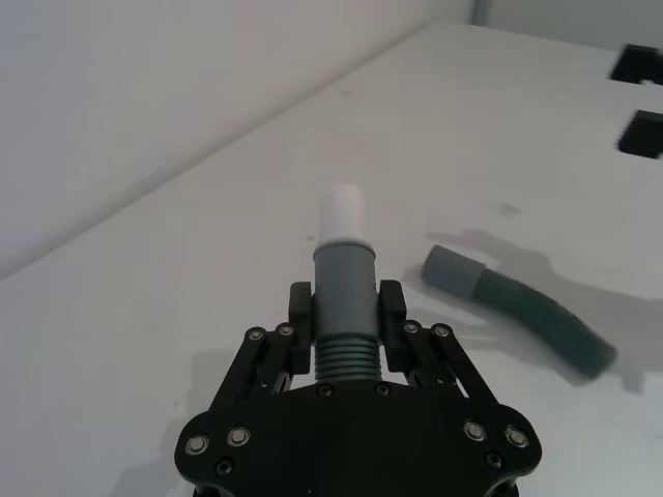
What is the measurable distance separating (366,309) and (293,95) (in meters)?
0.385

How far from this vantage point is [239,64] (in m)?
0.383

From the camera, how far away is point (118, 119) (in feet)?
1.001

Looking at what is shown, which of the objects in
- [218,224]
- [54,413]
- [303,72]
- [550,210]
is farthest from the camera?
[303,72]

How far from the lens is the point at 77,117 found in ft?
0.913

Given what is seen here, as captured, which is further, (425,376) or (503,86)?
(503,86)

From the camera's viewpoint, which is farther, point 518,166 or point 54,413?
point 518,166

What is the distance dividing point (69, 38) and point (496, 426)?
308mm

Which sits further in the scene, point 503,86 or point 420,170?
point 503,86

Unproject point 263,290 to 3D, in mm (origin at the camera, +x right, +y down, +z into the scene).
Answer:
(-46, 28, 279)

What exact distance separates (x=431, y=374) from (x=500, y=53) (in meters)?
0.643

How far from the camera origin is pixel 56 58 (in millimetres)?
250

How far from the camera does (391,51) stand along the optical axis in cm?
60.3

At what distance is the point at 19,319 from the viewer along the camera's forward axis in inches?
9.84

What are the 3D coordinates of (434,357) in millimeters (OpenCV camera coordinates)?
(36, 37, 140)

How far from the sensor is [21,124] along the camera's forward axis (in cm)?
25.1

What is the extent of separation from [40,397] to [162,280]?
0.094 metres

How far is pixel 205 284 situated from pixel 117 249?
7.5 centimetres

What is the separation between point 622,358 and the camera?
0.268 m

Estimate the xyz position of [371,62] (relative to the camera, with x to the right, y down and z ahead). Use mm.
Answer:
(57, -262, 569)

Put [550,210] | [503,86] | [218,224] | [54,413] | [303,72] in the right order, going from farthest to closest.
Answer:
[503,86]
[303,72]
[550,210]
[218,224]
[54,413]

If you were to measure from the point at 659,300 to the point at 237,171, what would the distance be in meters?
0.355

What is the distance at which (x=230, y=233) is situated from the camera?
0.315 meters
